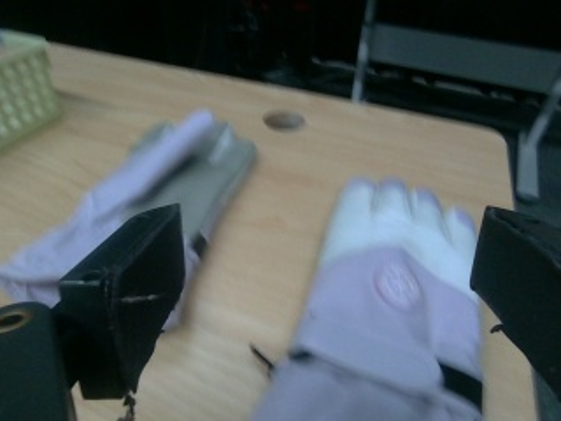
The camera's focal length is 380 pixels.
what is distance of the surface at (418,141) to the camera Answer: The depth is 16.7 inches.
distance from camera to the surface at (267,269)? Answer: Somewhere near 11.1 inches.
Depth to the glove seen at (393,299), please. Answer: Roughly 8.4 inches from the viewpoint.
